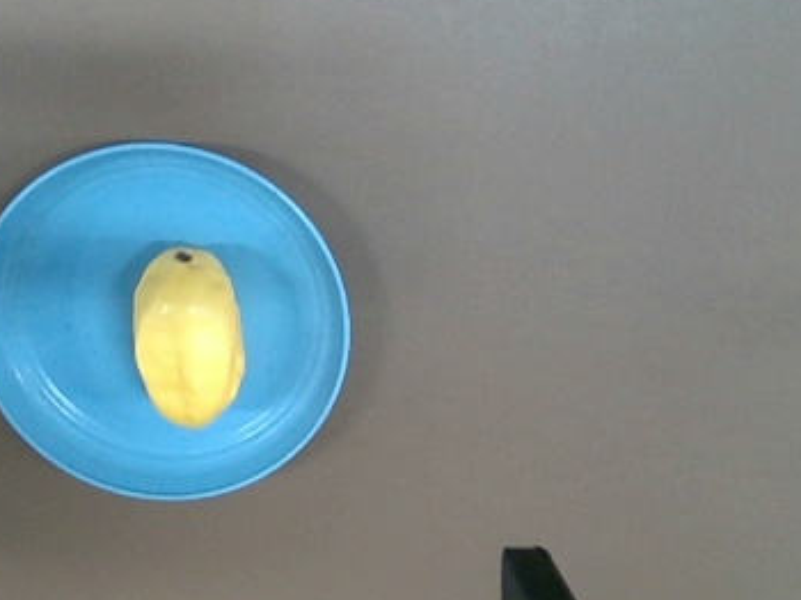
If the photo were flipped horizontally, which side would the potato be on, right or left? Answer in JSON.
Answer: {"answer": "right"}
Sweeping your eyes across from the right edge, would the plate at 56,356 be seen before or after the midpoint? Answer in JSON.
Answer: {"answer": "after"}
